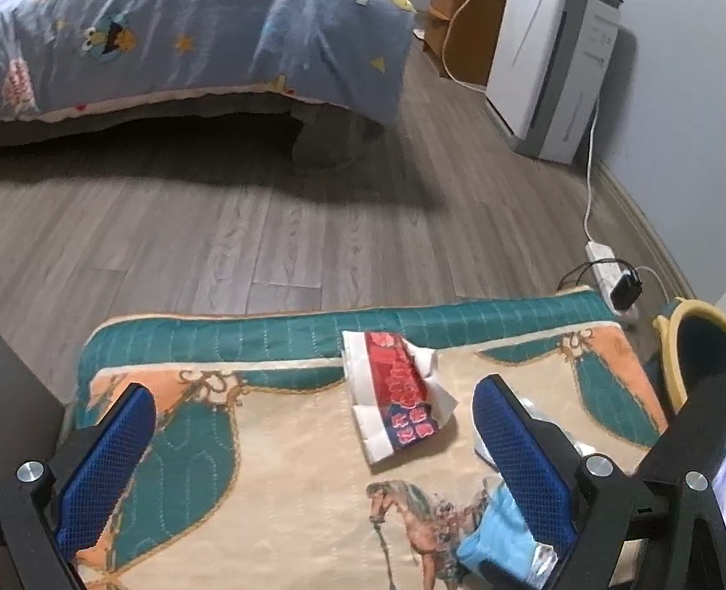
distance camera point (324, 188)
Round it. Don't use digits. Eighty-seven centimetres.
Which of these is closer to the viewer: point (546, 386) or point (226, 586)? Point (226, 586).
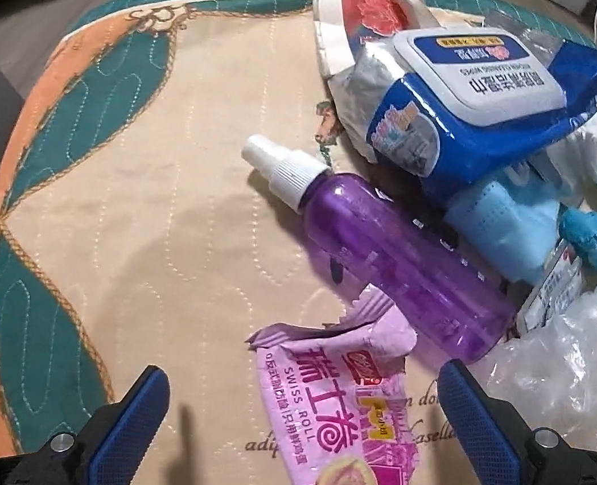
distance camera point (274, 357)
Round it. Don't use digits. Eleven centimetres.
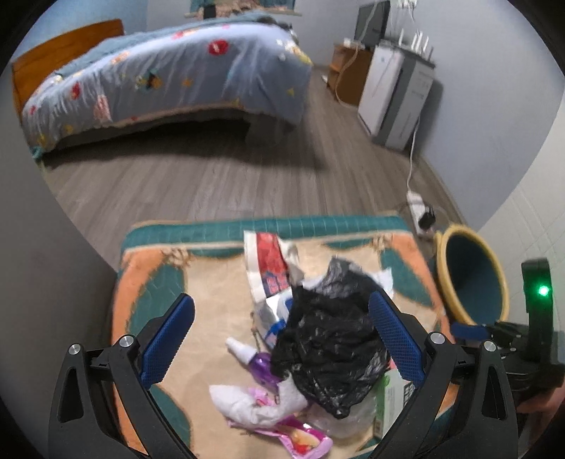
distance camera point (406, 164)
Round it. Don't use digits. One hundred one centimetres.
